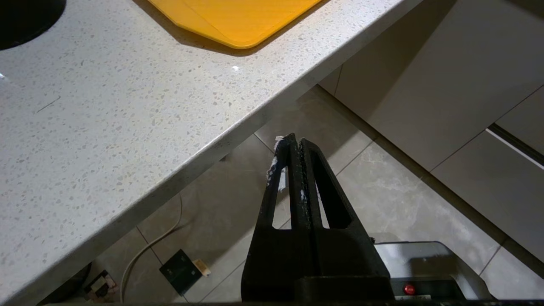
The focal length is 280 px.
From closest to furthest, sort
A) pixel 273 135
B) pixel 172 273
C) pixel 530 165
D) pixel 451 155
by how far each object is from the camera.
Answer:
pixel 530 165 < pixel 451 155 < pixel 172 273 < pixel 273 135

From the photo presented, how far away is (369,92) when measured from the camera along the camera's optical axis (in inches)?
39.46

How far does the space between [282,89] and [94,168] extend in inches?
7.62

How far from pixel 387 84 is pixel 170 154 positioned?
0.844 m

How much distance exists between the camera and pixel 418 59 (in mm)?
764

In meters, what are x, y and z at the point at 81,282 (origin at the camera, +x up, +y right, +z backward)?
(-0.454, -0.681, -0.976)

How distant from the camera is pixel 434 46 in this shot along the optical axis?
70.5 cm

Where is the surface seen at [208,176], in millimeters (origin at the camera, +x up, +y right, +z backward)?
(-87, -269, -1150)

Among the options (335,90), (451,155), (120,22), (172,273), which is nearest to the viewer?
(120,22)

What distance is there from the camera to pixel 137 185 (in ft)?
0.795

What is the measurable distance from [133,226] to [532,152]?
2.937 feet

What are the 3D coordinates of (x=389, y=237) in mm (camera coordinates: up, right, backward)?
(-309, 436, -1032)

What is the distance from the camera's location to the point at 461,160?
87.4 cm

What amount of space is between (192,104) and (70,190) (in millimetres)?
133

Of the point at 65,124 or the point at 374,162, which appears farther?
the point at 374,162

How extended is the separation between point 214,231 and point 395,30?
0.897 m

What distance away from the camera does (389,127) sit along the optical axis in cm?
104.4

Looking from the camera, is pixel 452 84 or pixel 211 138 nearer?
pixel 211 138

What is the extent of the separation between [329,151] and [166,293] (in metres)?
0.827

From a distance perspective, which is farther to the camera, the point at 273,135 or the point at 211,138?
the point at 273,135

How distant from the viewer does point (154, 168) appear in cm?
24.9

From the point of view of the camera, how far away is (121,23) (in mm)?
332

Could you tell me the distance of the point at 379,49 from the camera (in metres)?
0.848
